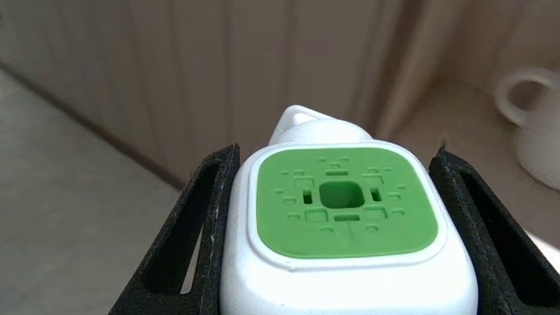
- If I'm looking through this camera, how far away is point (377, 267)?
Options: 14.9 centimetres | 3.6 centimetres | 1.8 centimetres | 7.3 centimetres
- 7.3 centimetres
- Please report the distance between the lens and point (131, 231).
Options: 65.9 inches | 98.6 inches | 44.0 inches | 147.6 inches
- 44.0 inches
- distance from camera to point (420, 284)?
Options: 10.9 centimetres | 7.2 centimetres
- 7.2 centimetres
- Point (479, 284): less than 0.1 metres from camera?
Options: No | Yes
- Yes
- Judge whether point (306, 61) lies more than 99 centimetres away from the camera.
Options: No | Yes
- No
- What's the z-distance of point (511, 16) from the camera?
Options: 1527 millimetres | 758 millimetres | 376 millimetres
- 376 millimetres
